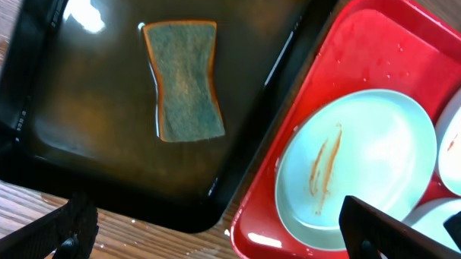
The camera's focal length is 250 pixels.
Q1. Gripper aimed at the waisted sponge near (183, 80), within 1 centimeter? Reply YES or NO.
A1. NO.

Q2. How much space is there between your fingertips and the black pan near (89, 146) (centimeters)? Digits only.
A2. 16.8

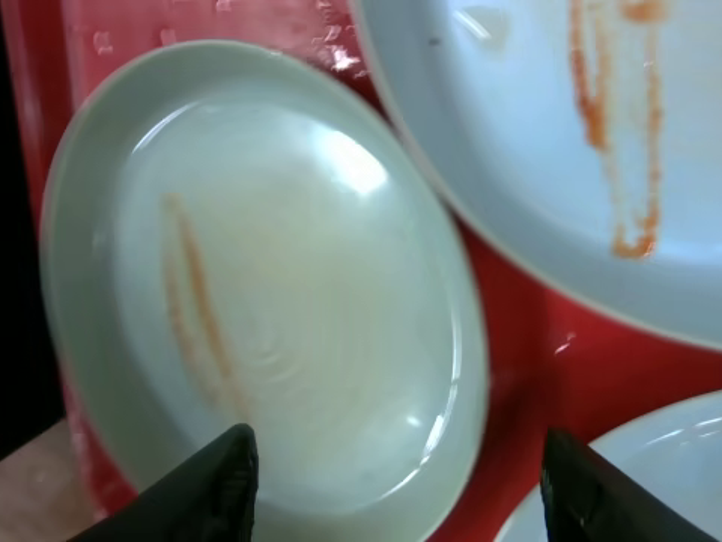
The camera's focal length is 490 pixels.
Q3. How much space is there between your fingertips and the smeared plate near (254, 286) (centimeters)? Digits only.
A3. 10.7

